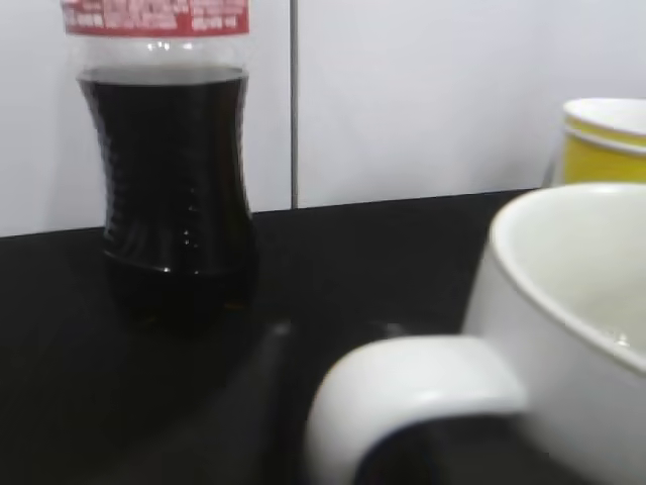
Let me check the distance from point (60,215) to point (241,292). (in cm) It comes to 13 centimetres.
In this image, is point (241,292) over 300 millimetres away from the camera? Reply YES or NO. NO
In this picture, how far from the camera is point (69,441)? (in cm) Roughly 14 centimetres.
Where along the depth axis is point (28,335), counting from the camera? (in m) Around 0.18 metres.
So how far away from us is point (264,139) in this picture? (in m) 0.29 metres.
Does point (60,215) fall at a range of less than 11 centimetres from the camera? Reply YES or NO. NO
